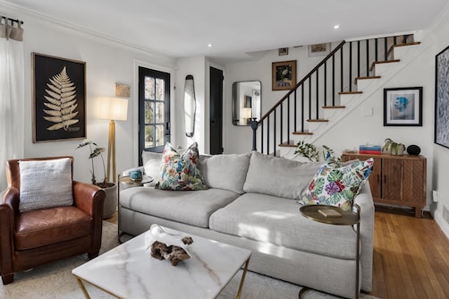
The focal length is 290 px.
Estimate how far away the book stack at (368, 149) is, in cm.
404.7
